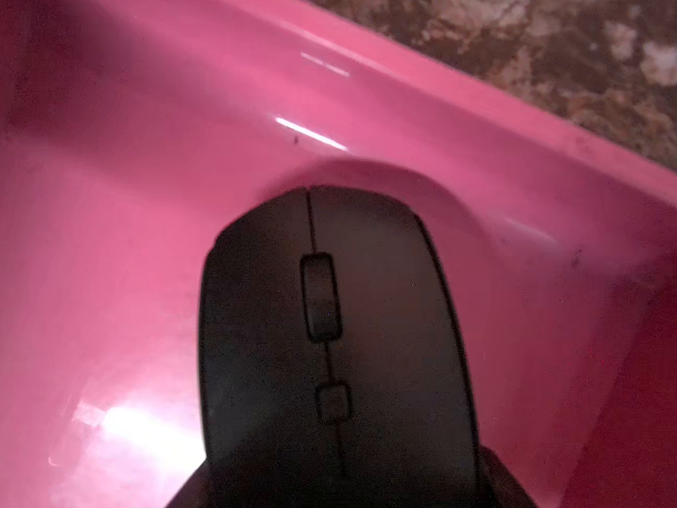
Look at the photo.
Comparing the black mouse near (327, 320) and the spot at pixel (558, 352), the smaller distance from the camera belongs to the black mouse near (327, 320).
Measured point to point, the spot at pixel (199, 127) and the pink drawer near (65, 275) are 0.052 metres apart.
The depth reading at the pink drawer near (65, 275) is 0.098 metres.
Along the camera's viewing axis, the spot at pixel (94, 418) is 0.101 metres out.
